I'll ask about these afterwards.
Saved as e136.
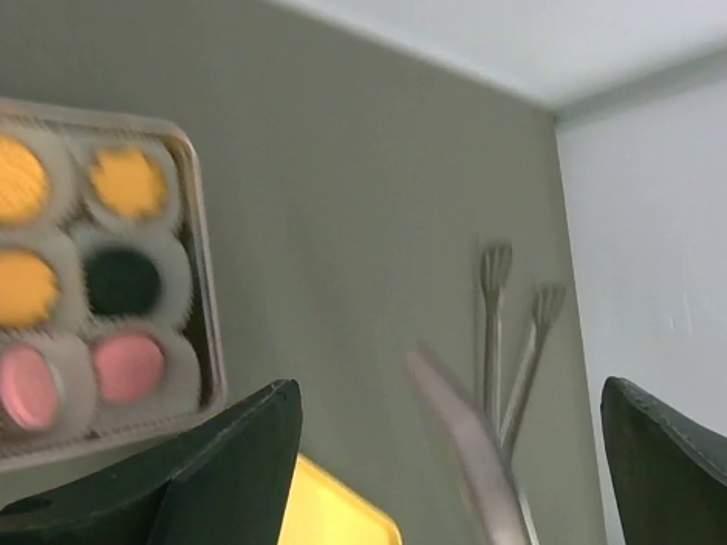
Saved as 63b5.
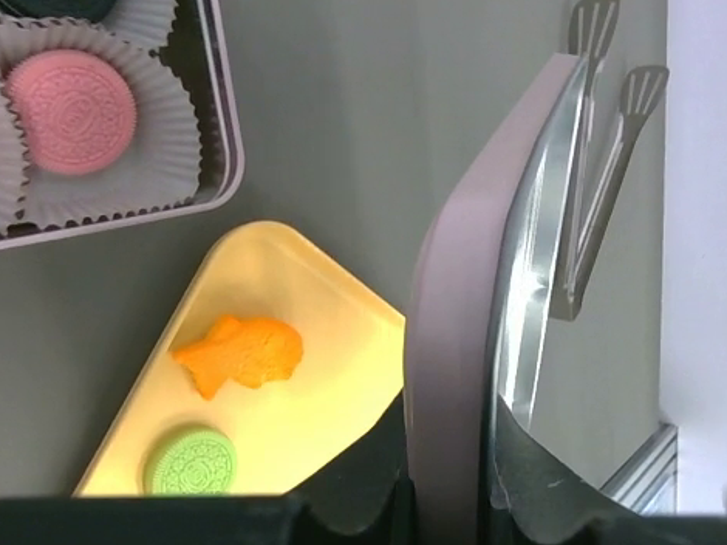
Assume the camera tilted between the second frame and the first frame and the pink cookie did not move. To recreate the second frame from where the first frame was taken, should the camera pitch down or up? down
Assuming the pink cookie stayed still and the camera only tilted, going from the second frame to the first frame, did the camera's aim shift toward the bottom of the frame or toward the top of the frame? toward the top of the frame
